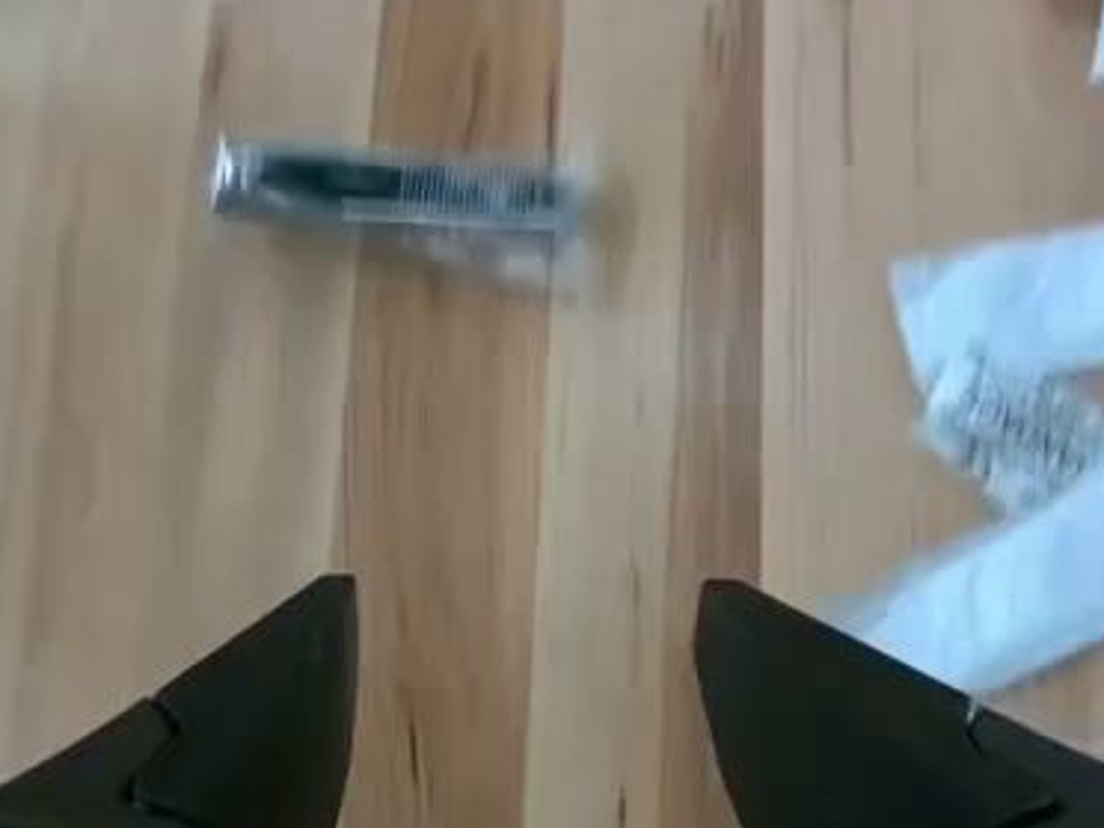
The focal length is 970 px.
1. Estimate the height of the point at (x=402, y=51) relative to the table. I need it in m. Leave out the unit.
0.000
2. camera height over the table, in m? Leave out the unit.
0.196
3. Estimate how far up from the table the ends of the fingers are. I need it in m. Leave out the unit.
0.085
